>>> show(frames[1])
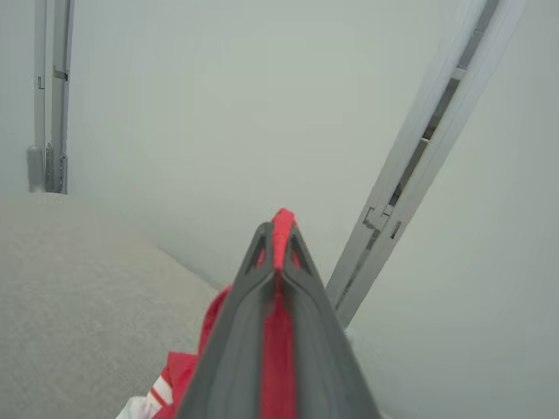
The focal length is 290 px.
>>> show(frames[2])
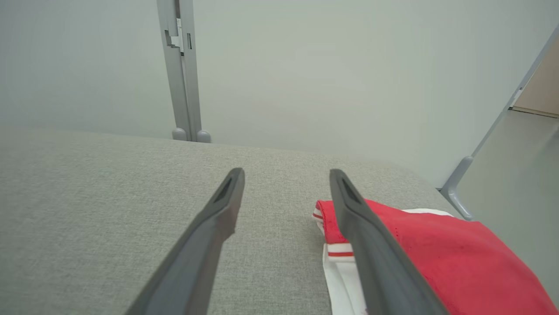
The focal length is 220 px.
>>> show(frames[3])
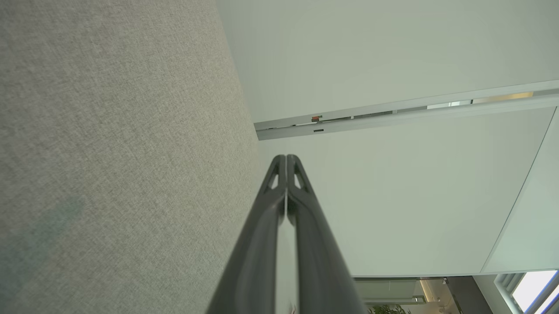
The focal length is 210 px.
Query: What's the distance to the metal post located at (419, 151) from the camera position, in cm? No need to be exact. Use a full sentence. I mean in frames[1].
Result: The range from the camera to the metal post located at (419, 151) is 50 cm.
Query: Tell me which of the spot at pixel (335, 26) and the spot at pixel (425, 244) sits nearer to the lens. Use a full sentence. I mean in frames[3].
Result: Of the spot at pixel (335, 26) and the spot at pixel (425, 244), the camera is closer to the spot at pixel (335, 26).
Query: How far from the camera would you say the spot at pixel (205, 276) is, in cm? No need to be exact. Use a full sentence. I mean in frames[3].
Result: Along the camera's viewing axis, the spot at pixel (205, 276) is 23 cm out.
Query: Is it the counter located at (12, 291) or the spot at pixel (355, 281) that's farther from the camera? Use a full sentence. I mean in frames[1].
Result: Between the counter located at (12, 291) and the spot at pixel (355, 281), the greater distance from the camera belongs to the spot at pixel (355, 281).
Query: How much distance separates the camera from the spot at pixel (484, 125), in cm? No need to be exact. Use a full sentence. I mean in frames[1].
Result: From where the picture was taken, the spot at pixel (484, 125) is about 45 cm away.
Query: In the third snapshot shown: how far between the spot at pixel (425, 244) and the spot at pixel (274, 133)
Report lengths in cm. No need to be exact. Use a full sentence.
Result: A straight line from the spot at pixel (425, 244) to the spot at pixel (274, 133) would be 91 cm long.
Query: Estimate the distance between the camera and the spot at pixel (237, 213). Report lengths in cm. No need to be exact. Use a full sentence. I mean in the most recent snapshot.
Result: The distance from the camera to the spot at pixel (237, 213) is 32 cm.
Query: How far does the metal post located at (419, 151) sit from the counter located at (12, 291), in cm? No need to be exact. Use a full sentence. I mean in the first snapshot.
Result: The vector from the counter located at (12, 291) to the metal post located at (419, 151) has a length of 61 cm.
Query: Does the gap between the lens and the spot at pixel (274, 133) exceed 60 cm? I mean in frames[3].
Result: Yep.
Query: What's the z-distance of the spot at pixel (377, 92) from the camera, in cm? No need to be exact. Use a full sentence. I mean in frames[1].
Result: Relative to the camera, the spot at pixel (377, 92) sits at a depth of 51 cm.
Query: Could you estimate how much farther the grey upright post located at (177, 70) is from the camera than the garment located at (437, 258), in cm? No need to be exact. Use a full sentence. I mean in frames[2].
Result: Along the optical axis, the grey upright post located at (177, 70) lies beyond the garment located at (437, 258) by 41 cm.
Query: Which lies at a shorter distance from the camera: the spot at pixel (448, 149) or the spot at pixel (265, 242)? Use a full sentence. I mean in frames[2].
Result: Of the spot at pixel (448, 149) and the spot at pixel (265, 242), the camera is closer to the spot at pixel (265, 242).
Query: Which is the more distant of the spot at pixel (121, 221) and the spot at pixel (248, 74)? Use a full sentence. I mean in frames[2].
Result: Comparing how far the spot at pixel (121, 221) and the spot at pixel (248, 74) are from the camera, the farther is the spot at pixel (248, 74).
